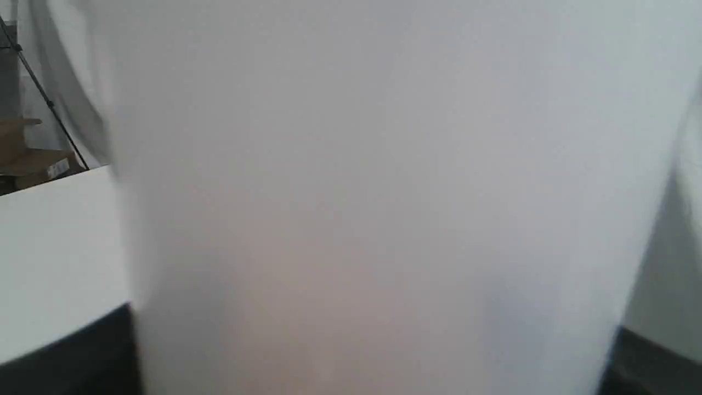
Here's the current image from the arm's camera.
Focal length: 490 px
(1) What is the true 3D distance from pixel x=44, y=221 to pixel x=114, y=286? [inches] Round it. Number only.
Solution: 9
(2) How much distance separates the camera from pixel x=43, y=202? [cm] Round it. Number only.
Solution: 78
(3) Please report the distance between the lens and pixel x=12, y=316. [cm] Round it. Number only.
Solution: 54
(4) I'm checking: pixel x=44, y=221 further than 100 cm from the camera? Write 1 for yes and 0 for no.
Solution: 0
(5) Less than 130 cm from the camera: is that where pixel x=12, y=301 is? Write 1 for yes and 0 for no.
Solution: 1
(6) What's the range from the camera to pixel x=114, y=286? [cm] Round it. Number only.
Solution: 60
